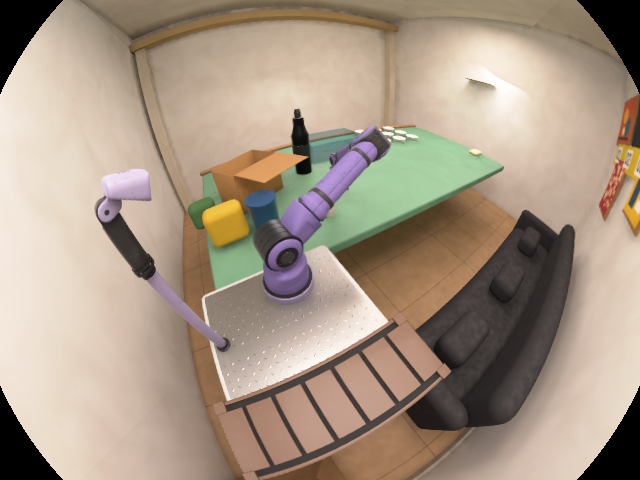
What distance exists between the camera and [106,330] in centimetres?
58.2

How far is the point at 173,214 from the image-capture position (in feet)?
7.960

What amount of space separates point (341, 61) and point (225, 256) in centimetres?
378.7

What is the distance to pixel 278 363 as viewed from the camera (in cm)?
55.3

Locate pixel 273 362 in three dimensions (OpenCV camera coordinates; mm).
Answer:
(-140, 369, 556)

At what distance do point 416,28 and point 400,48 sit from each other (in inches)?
23.60

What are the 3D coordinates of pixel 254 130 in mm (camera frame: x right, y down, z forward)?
(-1052, -1759, 2983)

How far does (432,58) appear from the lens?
234.5cm

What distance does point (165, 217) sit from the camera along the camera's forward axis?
207.6cm

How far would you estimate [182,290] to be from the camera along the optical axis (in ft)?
6.123

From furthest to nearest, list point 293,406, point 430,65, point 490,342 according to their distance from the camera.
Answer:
point 430,65 > point 490,342 > point 293,406

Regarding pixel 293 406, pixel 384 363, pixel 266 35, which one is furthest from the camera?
pixel 266 35

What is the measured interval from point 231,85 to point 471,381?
160.99 inches

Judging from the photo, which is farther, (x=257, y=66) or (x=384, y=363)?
(x=257, y=66)

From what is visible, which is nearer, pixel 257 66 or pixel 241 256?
pixel 241 256

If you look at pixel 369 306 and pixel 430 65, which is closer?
pixel 369 306

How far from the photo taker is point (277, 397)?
36.5 cm

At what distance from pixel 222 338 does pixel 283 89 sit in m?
3.494

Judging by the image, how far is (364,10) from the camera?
6.618 ft

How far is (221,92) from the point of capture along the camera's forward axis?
2.346m

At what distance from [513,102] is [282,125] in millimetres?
3688

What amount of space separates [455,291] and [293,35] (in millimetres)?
4079

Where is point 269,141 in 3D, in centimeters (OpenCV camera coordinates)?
(-84.7, -165.2, 322.5)
